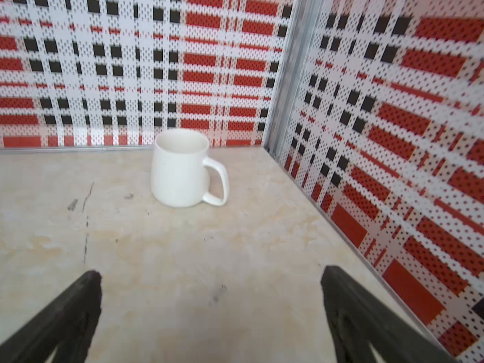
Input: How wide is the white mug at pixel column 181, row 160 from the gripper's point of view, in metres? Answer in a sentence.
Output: For the white mug at pixel column 181, row 160, the width is 0.106m.
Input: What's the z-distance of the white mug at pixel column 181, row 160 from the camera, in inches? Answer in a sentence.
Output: The white mug at pixel column 181, row 160 sits 12.0in from the camera.
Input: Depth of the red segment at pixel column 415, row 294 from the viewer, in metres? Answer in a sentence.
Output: The red segment at pixel column 415, row 294 sits 0.297m from the camera.
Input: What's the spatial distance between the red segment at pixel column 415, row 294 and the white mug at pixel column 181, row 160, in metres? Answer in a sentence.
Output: The Euclidean distance from the red segment at pixel column 415, row 294 to the white mug at pixel column 181, row 160 measures 0.347m.
